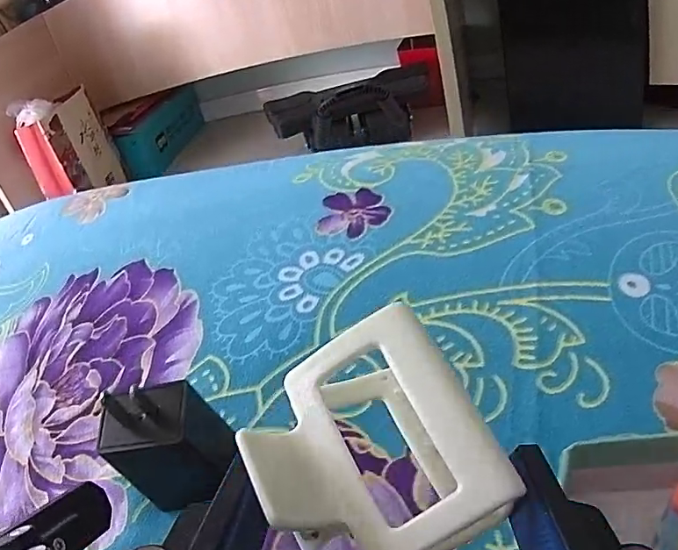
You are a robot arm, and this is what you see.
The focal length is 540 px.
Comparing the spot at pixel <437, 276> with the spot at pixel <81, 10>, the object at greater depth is the spot at pixel <81, 10>.
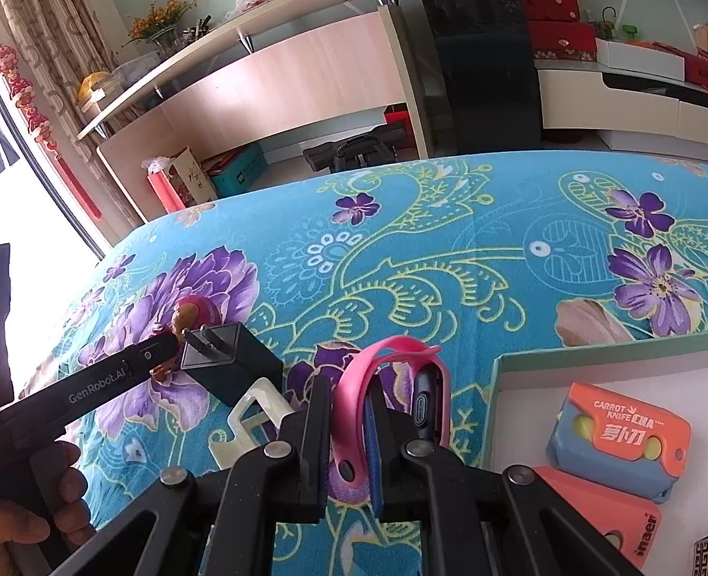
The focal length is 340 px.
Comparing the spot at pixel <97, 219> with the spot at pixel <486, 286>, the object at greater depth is the spot at pixel <97, 219>.
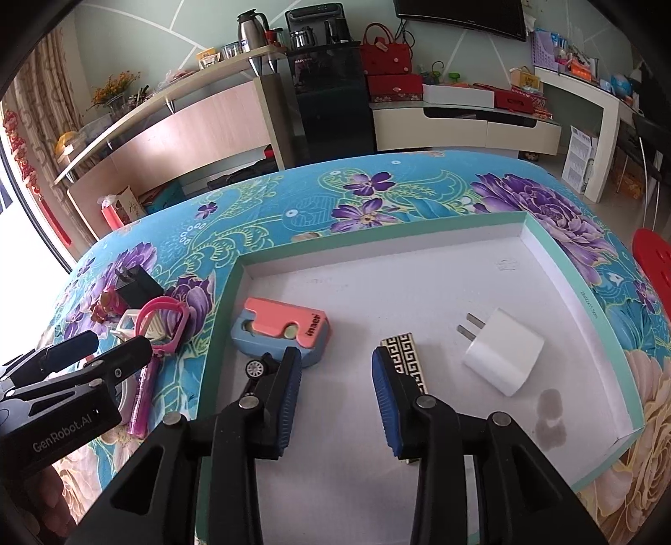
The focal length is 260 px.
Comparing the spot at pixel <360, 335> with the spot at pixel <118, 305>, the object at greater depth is the spot at pixel <118, 305>.
